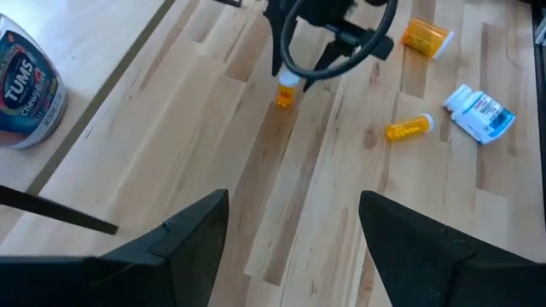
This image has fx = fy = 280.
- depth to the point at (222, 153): 14.6 in.
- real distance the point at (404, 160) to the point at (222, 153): 10.0 in.
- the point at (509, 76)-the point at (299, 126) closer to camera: The point at (299, 126).
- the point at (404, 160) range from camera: 15.2 in.
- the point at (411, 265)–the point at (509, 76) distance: 21.7 in.
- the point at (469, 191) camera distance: 14.8 in.
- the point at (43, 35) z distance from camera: 9.4 in.
